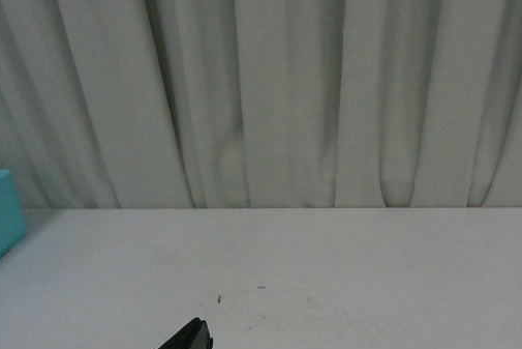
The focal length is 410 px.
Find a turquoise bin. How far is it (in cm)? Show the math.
Pixel: (4, 214)
Opposite edges: (9, 172), (9, 249)
Span in pixels = 249 - 172 = 77 px
Physical span ≈ 11.0 cm
Distance = focal length × physical span / span in pixels = 410 × 11.0 / 77 = 58.6 cm
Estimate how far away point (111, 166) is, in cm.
61.4
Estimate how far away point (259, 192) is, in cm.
64.9
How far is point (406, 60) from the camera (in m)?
0.550
